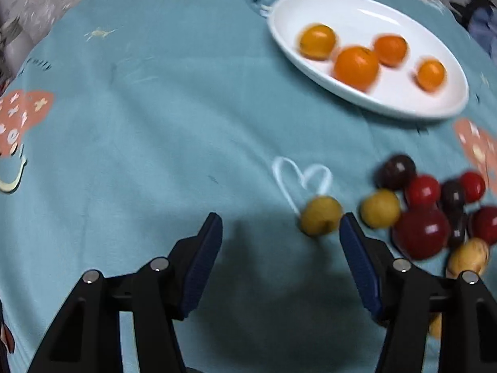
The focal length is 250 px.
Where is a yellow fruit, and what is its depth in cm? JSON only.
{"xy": [321, 216], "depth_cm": 14.4}
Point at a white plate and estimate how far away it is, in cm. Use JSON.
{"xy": [357, 20], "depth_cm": 30.9}
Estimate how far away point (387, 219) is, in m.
0.15
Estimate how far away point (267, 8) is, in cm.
30.3
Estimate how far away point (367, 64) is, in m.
0.20
